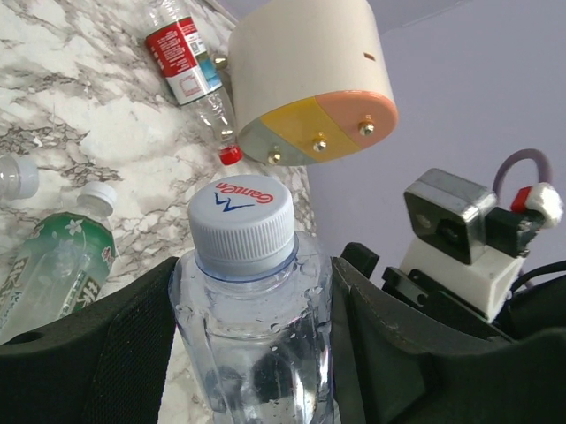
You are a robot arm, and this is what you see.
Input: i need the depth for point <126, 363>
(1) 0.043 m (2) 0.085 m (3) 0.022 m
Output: 2
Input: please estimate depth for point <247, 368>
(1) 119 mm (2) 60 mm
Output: 1
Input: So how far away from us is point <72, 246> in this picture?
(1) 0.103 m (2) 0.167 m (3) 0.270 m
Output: 3
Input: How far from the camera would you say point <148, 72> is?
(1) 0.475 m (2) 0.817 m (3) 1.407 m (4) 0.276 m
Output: 1
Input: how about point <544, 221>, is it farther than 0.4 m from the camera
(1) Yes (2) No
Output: 2
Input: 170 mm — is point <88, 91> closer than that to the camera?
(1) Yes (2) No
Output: 2
